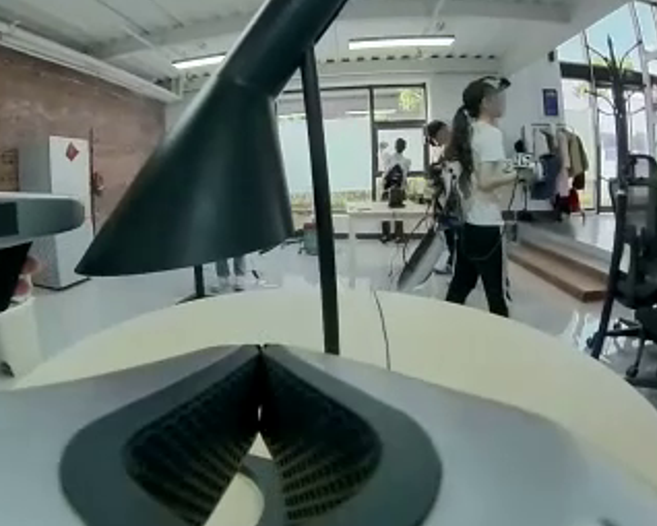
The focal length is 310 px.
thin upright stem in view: yes
